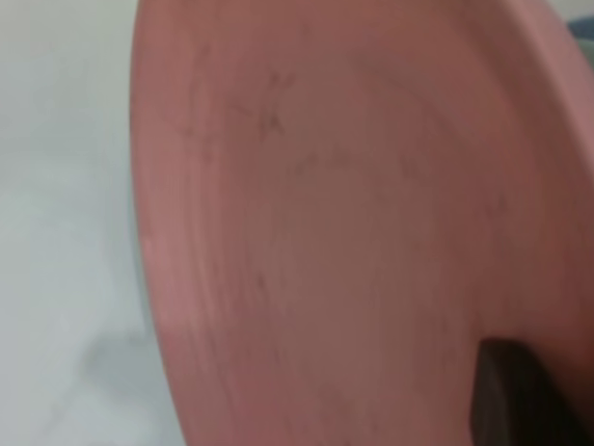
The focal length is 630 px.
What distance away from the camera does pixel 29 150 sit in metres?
0.327

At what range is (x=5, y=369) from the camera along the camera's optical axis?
11.97 inches

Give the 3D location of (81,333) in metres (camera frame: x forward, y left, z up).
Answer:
(0.317, 0.108, -0.055)

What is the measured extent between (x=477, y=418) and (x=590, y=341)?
0.032 meters

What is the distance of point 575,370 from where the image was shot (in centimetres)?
10.5

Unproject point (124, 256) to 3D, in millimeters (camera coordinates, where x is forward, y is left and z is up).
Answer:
(330, 90, -17)

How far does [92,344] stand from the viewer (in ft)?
1.042

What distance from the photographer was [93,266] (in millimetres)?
325

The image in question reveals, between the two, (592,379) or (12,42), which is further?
(12,42)

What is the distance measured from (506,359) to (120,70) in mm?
291

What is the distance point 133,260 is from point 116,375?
59 millimetres

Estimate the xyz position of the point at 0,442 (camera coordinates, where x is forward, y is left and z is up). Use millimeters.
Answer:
(298, 140, -104)

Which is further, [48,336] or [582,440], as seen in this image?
[48,336]

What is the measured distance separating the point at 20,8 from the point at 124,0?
55mm

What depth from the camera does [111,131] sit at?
341 mm

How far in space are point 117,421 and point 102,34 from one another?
206mm

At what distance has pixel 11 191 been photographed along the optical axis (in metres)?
0.320

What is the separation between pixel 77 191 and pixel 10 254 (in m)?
0.045

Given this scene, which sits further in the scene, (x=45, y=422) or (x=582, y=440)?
(x=45, y=422)

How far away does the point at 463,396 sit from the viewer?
0.146 metres

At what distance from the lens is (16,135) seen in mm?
326
